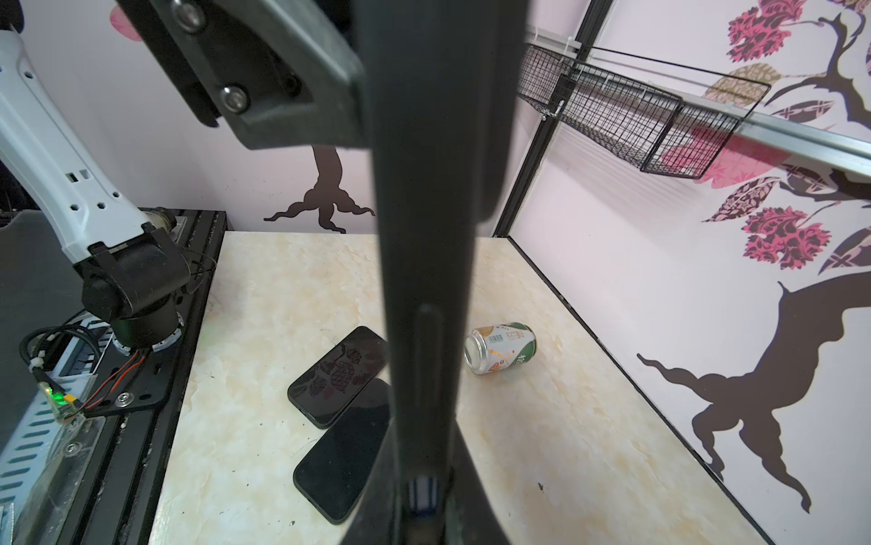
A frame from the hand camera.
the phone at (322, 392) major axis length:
146 mm
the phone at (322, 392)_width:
72 mm
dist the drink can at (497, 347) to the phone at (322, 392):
259 mm
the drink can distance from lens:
470 mm
